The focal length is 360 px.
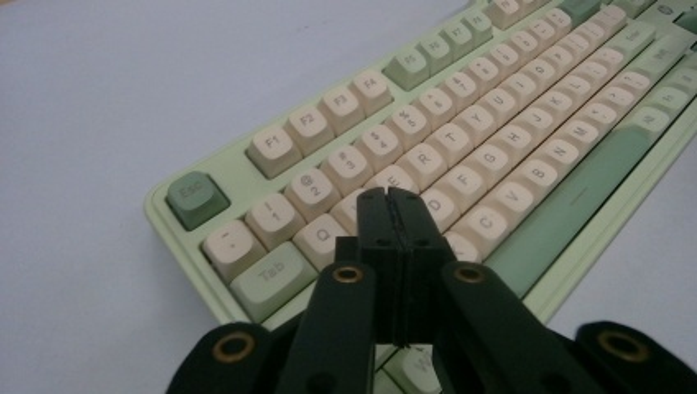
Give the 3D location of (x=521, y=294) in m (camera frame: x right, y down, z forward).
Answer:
(0.063, 0.035, 0.129)

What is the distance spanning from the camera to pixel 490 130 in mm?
171

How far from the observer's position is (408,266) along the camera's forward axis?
74 mm

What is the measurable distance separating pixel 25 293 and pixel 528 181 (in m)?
0.222

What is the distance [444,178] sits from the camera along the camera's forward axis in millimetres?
153

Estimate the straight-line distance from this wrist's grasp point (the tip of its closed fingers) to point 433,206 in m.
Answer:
0.040

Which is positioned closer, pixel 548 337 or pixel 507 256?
pixel 548 337

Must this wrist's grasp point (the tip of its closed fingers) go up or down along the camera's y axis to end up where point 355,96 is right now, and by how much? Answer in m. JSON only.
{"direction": "up", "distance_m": 0.056}

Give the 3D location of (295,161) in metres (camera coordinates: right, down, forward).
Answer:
(-0.023, -0.016, 0.156)

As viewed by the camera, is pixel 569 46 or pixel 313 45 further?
pixel 313 45

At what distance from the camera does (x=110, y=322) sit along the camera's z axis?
0.146m

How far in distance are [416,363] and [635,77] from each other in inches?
7.70

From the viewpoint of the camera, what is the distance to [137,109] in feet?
0.704

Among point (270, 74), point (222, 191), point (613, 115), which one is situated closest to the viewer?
point (222, 191)

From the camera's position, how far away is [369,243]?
0.077 meters

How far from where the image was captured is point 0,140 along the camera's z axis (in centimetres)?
19.9

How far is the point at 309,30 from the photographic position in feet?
0.858

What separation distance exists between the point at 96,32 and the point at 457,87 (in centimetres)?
25.8

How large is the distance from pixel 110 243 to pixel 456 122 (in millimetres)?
173

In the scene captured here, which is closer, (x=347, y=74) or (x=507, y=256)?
(x=507, y=256)

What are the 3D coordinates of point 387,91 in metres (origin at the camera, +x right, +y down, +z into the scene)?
(0.019, -0.052, 0.173)

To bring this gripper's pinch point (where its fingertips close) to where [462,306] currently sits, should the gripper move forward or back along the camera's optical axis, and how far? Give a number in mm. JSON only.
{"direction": "back", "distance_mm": 54}

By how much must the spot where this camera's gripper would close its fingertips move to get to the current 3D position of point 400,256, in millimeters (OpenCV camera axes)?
(1, 5, -39)

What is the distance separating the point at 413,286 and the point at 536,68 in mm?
173

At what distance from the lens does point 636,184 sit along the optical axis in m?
0.161

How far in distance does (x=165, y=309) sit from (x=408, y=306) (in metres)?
0.120

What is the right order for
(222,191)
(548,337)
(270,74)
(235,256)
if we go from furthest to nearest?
(270,74) > (222,191) > (235,256) > (548,337)
